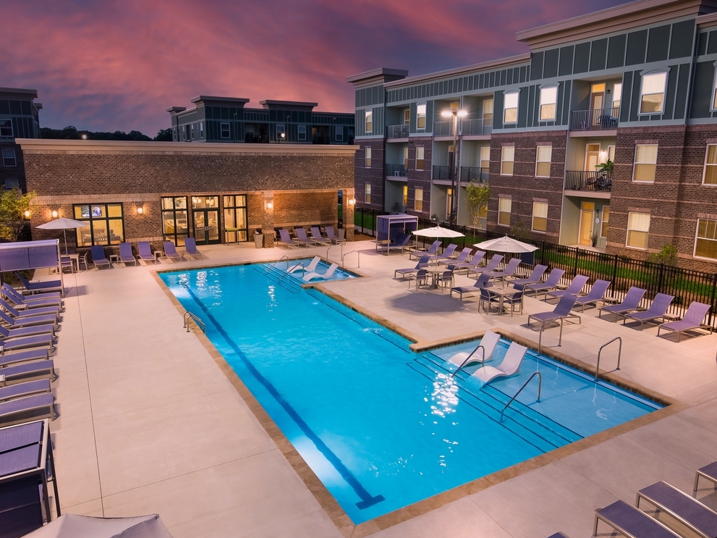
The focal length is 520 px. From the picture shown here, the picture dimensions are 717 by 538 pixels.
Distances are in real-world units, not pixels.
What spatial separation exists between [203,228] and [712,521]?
2637 centimetres

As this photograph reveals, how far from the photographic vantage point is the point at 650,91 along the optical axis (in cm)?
2159

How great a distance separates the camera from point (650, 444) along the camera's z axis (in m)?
9.00

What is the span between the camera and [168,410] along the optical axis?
32.4ft

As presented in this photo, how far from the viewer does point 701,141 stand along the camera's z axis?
20.1m

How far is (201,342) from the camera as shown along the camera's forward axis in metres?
13.6

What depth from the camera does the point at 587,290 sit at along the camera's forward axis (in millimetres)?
18948

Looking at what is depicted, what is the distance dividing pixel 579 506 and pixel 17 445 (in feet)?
25.0

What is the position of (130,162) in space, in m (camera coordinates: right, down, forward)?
(-10.72, -5.00, 24.36)

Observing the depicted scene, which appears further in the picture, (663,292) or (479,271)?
(479,271)

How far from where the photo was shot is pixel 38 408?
9.66 m

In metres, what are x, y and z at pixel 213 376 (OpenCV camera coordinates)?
(-3.20, 2.37, 11.44)

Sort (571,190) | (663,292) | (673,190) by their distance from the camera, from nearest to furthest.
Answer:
(663,292)
(673,190)
(571,190)

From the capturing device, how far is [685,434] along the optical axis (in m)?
9.31

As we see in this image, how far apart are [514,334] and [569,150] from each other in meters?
15.0

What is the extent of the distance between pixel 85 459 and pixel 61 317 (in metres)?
8.92

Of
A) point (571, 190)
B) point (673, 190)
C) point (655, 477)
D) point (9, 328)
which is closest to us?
point (655, 477)

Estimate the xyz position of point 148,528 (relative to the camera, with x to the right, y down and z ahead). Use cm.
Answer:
(-192, 237, 475)

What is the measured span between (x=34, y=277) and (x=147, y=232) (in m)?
5.68

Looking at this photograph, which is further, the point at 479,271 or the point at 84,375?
the point at 479,271

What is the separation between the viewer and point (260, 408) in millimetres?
9978

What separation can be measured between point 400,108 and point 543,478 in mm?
36156
